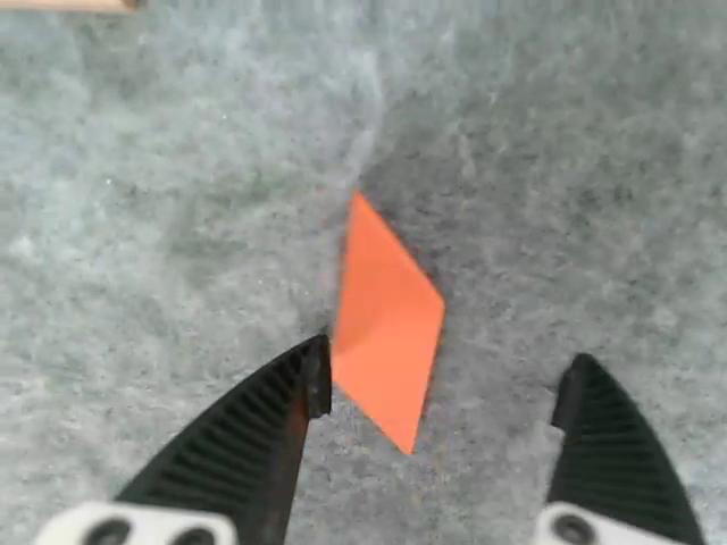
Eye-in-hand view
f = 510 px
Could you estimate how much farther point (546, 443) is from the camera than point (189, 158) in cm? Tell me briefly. 3.1 cm behind.
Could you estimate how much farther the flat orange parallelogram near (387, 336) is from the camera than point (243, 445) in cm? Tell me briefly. 4.2 cm behind.
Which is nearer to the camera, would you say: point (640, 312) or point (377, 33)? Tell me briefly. Point (377, 33).
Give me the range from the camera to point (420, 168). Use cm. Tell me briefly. Estimated at 12.3 cm.
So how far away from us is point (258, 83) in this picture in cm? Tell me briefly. I'd estimate 11.6 cm.
